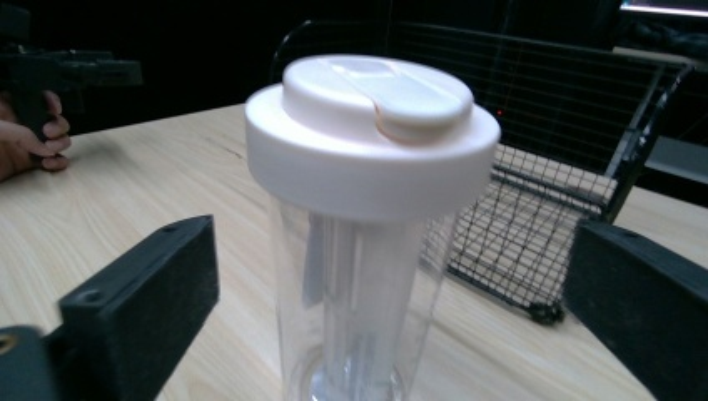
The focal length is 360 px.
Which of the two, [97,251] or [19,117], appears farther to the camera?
[19,117]

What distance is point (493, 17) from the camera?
4.849 ft

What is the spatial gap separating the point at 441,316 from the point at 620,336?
19.9 cm

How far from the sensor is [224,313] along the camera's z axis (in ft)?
0.83

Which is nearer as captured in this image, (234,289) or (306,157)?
(306,157)

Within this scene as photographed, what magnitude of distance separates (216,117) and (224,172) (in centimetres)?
20.4

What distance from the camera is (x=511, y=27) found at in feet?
5.24

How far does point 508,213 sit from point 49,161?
1.651 ft

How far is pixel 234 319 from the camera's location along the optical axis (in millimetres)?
249

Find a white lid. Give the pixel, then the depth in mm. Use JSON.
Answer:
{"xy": [373, 129], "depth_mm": 97}

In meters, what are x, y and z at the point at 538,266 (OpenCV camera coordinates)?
(0.163, 0.058, 0.319)

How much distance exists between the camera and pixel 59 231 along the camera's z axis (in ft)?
1.03

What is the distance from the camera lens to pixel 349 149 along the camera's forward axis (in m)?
0.10

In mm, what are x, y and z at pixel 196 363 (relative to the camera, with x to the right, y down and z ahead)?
(-95, 99, 218)

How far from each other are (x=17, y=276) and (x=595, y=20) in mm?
1784

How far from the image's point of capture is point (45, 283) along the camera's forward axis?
0.26 metres

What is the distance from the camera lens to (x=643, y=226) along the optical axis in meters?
0.40

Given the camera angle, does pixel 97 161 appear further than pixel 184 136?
No
